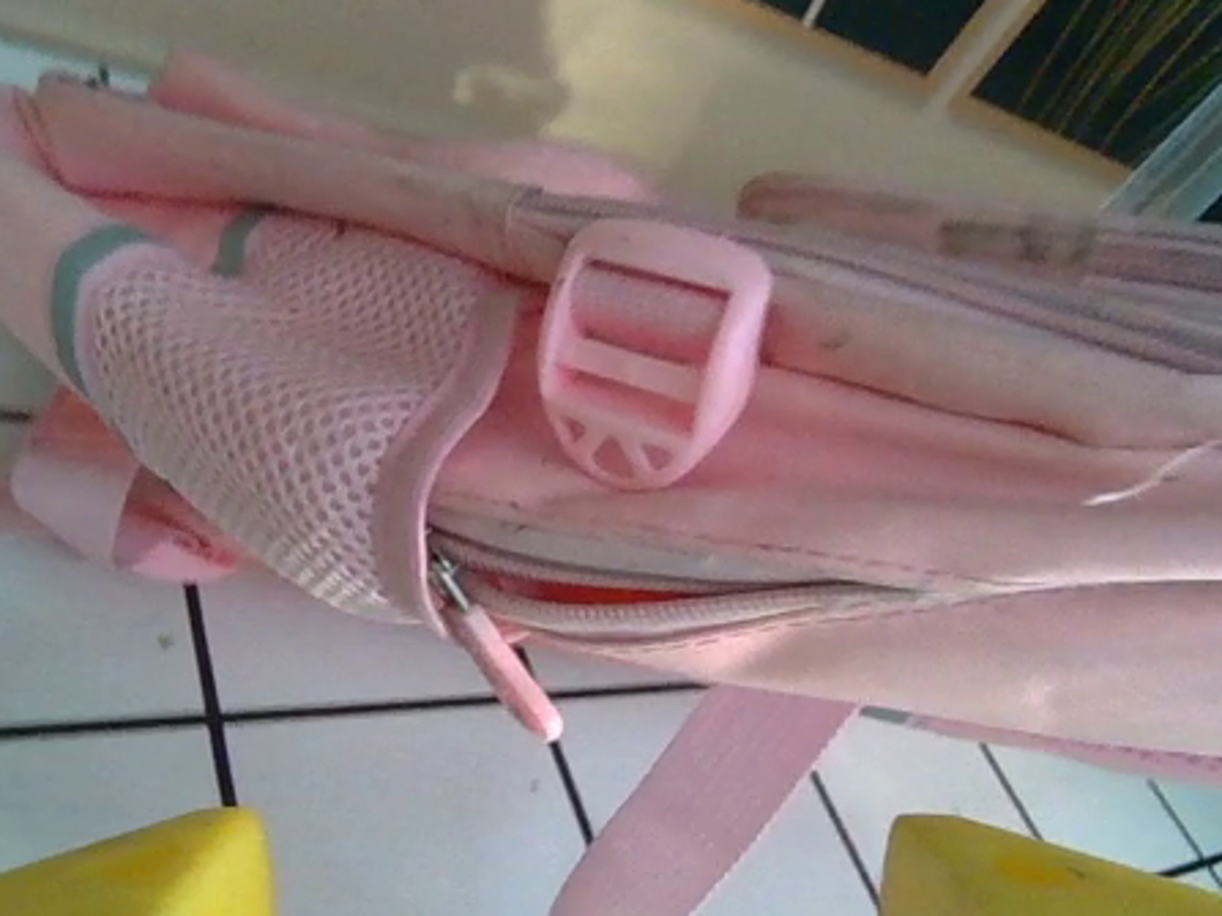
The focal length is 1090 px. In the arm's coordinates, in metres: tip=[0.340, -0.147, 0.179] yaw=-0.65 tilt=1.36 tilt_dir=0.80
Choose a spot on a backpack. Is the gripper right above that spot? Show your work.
Backpack: pixel (1075, 488)
Where the gripper would land: below the image
Gap right in the image ≈ 0.059 m
Gap up in the image ≈ 0.056 m
Image right, in the arm's axes = (cos(yaw), sin(yaw)) = (cos(-0.65), sin(-0.65)) = (0.796, -0.605)
Image up, in the arm's axes = (-sin(yaw), cos(yaw)) = (0.605, 0.796)
Move = gap right · image right + gap up · image up = 0.059 · (0.796, -0.605) + 0.056 · (0.605, 0.796) = (0.081, 0.009) m
Target = tip + move = (0.340, -0.147) + (0.081, 0.009) = (0.421, -0.138) m
Length of the move = √(0.081² + 0.009²) = 0.081 m
Lined up (within 0.02 m)? 0.081 ≥ 0.02, so no
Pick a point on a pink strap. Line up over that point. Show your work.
Pink strap: pixel (602, 903)
Where the gripper would land: below the image
Gap right in the image ≈ 0.064 m
Gap up in the image ≈ 0.061 m
Image right, in the arm's axes = (cos(yaw), sin(yaw)) = (cos(-0.65), sin(-0.65)) = (0.796, -0.605)
Image up, in the arm's axes = (-sin(yaw), cos(yaw)) = (0.605, 0.796)
Move = gap right · image right + gap up · image up = 0.064 · (0.796, -0.605) + 0.061 · (0.605, 0.796) = (0.088, 0.010) m
Target = tip + move = (0.340, -0.147) + (0.088, 0.010) = (0.428, -0.137) m
Length of the move = √(0.088² + 0.010²) = 0.089 m
Lined up before moving (within 0.02 m)? 0.089 ≥ 0.02, so no
